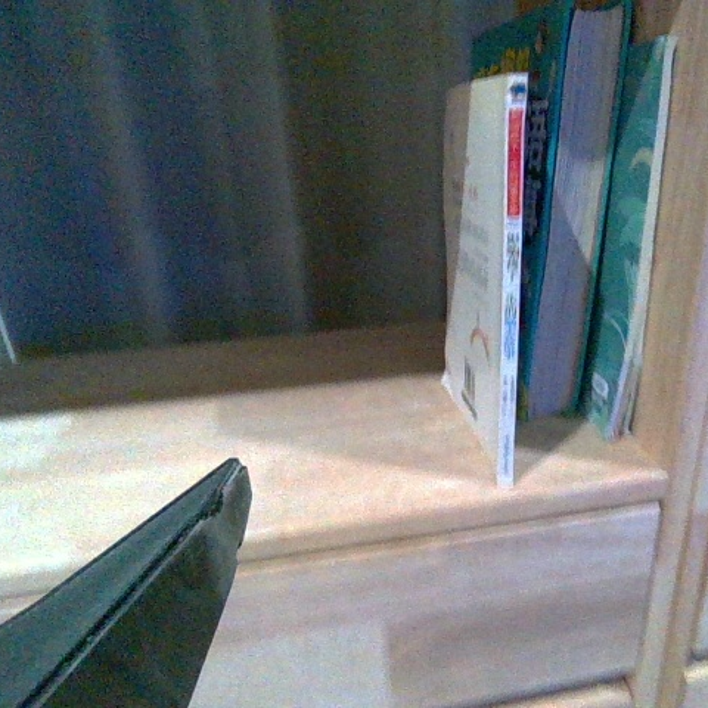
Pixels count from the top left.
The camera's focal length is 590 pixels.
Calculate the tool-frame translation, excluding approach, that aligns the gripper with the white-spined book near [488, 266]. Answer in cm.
Right 2.0 cm, down 3.5 cm

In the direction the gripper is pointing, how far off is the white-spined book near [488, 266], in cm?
19.7 cm

